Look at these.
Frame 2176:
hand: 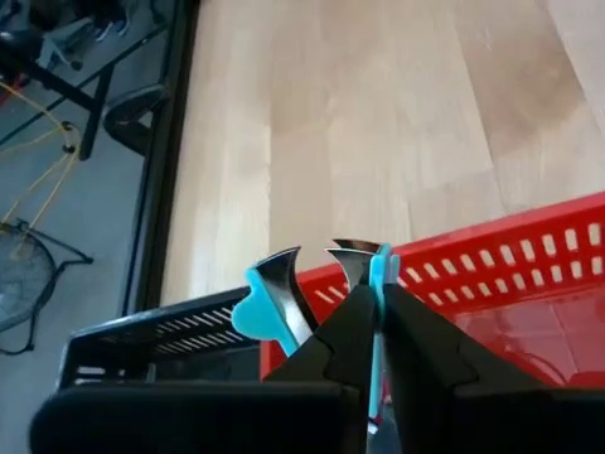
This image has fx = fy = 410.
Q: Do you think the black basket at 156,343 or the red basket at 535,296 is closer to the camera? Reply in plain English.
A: Of the black basket at 156,343 and the red basket at 535,296, the shallower in depth is the red basket.
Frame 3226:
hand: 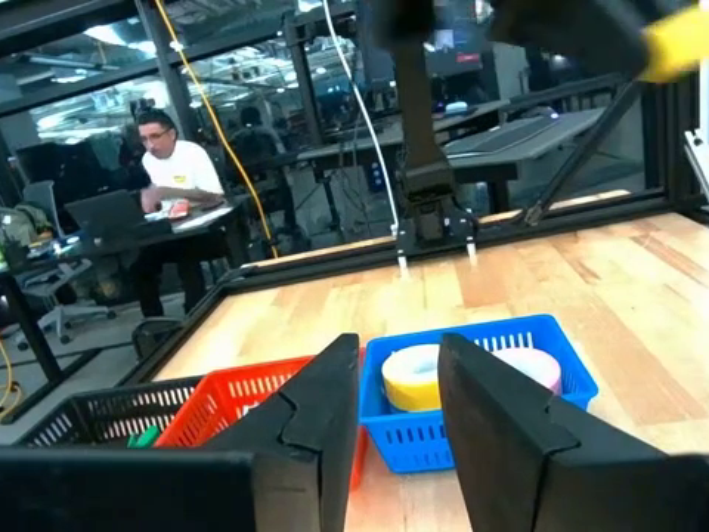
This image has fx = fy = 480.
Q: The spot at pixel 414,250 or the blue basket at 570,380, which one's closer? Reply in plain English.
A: Comparing the blue basket at 570,380 and the spot at pixel 414,250, the smaller distance from the camera belongs to the blue basket at 570,380.
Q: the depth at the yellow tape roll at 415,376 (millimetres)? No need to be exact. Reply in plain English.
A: The yellow tape roll at 415,376 lies at roughly 357mm from the camera.
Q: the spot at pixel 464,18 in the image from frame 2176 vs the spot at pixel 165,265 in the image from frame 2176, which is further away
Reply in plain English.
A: For the spot at pixel 464,18 in the image from frame 2176 versus the spot at pixel 165,265 in the image from frame 2176, the deeper object is the spot at pixel 165,265 in the image from frame 2176.
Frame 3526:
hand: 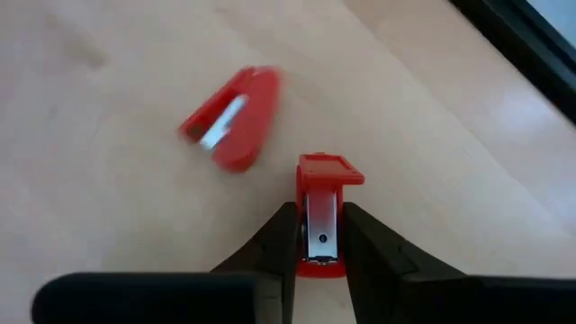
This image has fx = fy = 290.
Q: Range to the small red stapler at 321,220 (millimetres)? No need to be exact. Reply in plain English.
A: The scene depth at the small red stapler at 321,220 is 94mm.
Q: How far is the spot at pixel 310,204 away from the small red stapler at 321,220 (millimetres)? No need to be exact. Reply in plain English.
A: The segment joining the spot at pixel 310,204 and the small red stapler at 321,220 has a length of 6mm.
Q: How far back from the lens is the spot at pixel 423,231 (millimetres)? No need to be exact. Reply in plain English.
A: Seen from the camera, the spot at pixel 423,231 lies at a depth of 119mm.
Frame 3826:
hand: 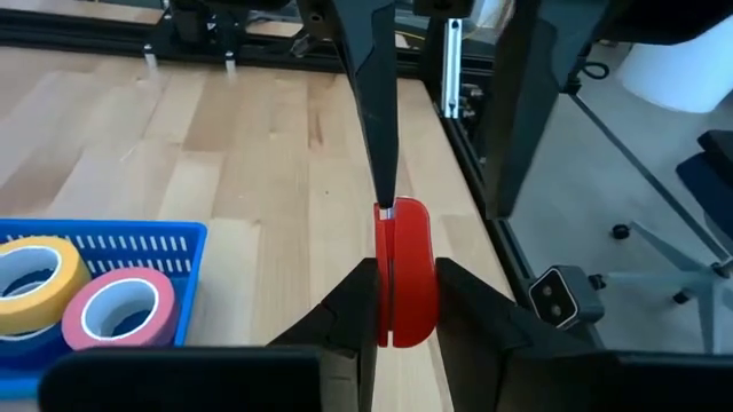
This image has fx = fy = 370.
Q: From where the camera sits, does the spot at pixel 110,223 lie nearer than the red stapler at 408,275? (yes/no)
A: no
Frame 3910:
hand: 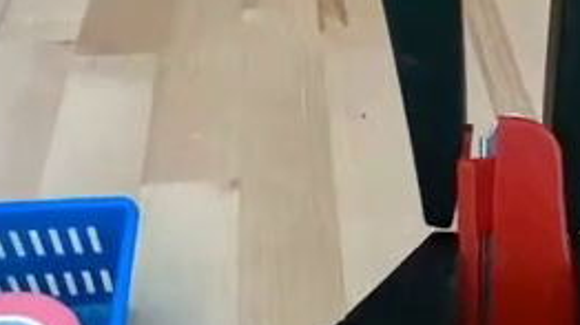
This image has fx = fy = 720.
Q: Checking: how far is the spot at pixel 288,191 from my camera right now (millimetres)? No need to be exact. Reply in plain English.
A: The spot at pixel 288,191 appears at a camera distance of 371mm.
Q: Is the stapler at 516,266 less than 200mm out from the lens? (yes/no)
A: yes
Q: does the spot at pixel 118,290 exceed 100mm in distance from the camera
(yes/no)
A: yes
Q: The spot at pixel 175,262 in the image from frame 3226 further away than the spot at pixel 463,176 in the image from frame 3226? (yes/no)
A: yes
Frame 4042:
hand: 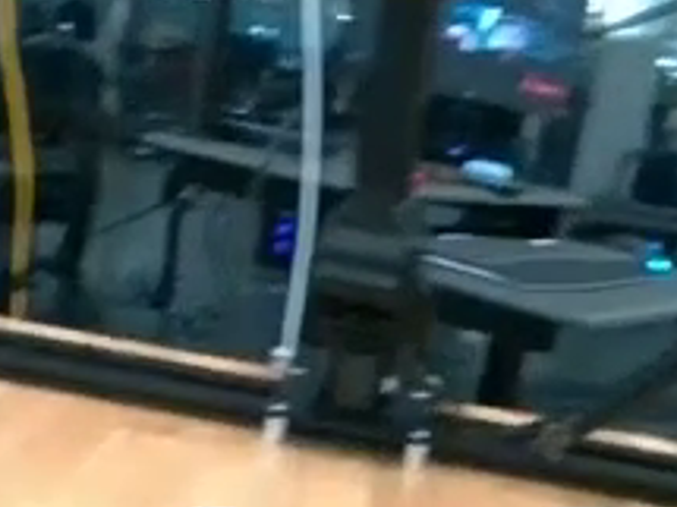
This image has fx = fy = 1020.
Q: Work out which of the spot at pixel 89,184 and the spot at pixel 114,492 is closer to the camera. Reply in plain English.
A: Between the spot at pixel 89,184 and the spot at pixel 114,492, the one more in the foreground is the spot at pixel 114,492.
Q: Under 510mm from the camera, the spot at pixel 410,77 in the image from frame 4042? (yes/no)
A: no
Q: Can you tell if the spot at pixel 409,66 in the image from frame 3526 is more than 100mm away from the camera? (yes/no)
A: yes
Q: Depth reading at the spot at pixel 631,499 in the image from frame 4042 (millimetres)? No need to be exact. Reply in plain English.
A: By my estimate, the spot at pixel 631,499 in the image from frame 4042 is 762mm from the camera.
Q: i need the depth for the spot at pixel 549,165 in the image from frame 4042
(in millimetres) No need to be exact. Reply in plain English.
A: The spot at pixel 549,165 in the image from frame 4042 lies at roughly 1805mm from the camera.
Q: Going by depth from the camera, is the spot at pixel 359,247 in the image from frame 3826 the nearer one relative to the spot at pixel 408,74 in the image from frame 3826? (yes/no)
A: yes
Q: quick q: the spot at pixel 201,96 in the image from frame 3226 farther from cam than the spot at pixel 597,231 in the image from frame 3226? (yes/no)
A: yes
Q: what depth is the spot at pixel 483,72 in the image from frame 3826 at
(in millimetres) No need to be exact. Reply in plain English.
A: The spot at pixel 483,72 in the image from frame 3826 is at a depth of 637mm.
